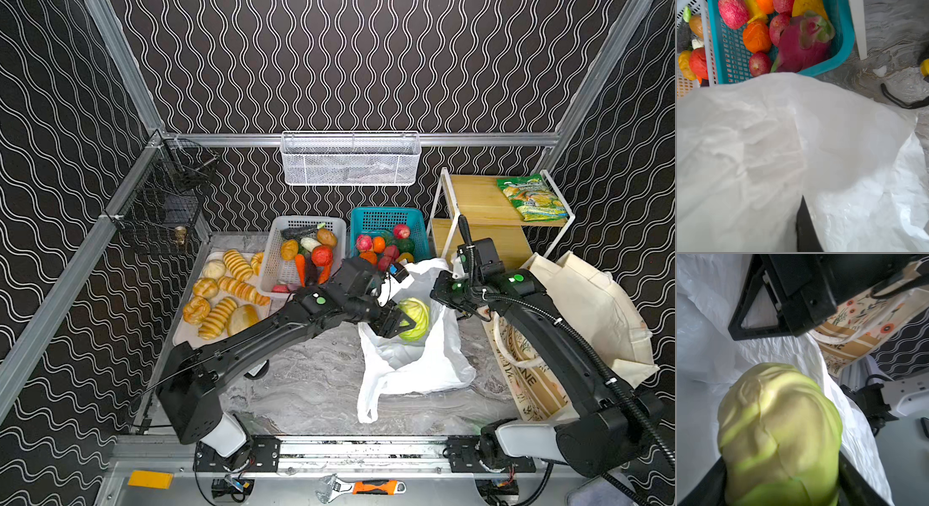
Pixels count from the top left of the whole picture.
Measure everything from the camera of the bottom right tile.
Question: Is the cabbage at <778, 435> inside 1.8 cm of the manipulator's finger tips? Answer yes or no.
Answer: No

